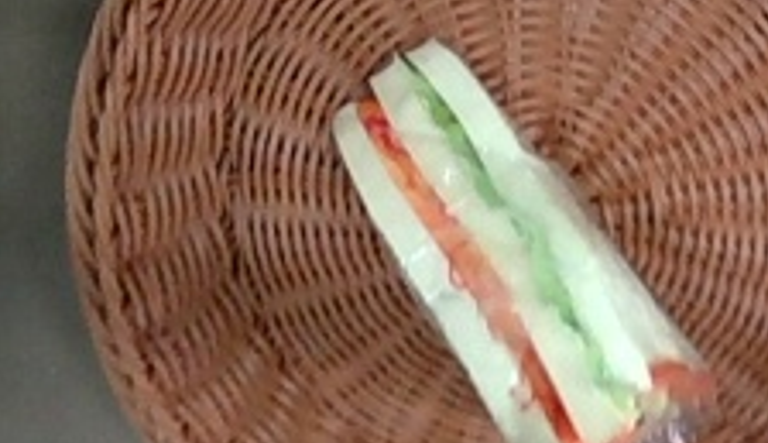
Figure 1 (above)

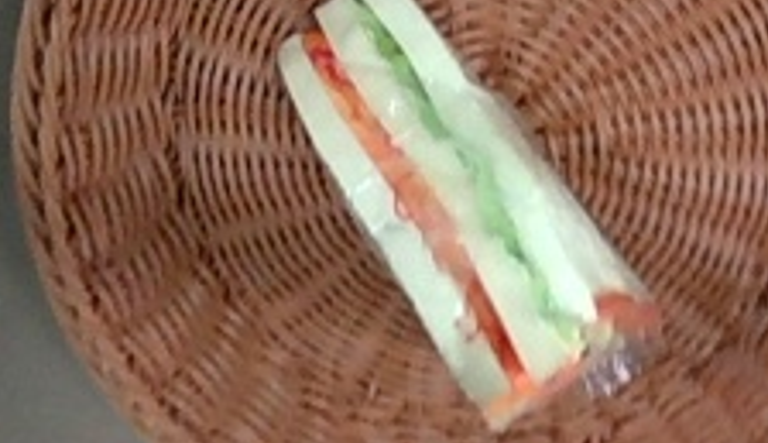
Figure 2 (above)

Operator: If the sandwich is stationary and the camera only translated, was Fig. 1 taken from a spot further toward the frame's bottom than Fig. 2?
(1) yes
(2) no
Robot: 2
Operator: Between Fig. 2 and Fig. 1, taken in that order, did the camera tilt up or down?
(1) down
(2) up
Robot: 2
